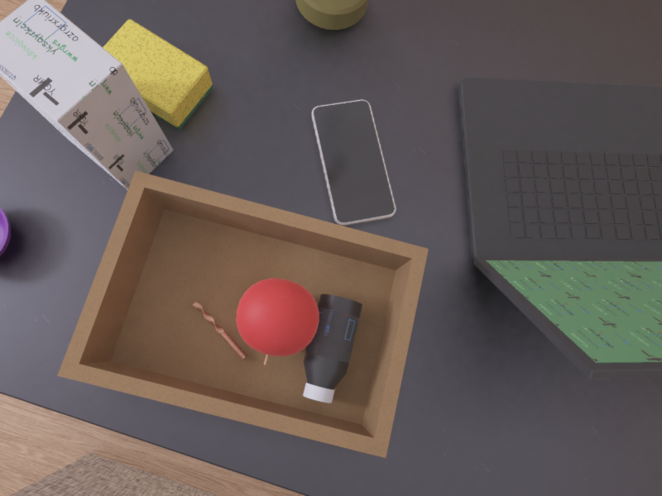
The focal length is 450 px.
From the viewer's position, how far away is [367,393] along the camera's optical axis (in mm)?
484

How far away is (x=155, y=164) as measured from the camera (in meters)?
0.515

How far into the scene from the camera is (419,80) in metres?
0.576

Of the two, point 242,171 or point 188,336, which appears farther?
point 242,171

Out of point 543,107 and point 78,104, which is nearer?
point 78,104

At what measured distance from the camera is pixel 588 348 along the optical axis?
34.2 cm

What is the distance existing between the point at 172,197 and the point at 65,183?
0.503 ft

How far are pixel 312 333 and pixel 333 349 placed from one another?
0.097 ft

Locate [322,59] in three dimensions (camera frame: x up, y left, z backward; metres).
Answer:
(0.239, 0.011, -0.570)

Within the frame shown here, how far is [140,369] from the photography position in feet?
1.535

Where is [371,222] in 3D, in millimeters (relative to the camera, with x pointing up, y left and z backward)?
(30, -47, -529)

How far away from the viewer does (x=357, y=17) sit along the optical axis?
574 millimetres

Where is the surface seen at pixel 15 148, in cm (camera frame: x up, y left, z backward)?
(11.3, 35.9, -51.1)

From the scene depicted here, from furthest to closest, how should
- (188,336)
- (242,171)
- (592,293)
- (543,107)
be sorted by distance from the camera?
(543,107)
(242,171)
(188,336)
(592,293)

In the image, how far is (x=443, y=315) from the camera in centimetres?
51.3

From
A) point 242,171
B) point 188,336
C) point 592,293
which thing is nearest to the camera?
point 592,293

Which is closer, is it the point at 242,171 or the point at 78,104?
the point at 78,104

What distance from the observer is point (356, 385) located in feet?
1.591

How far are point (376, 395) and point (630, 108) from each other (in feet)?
1.620

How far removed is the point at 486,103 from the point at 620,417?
1.309ft

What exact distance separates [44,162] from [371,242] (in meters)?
0.383

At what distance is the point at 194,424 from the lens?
0.465 m

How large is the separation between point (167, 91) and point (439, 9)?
14.71 inches
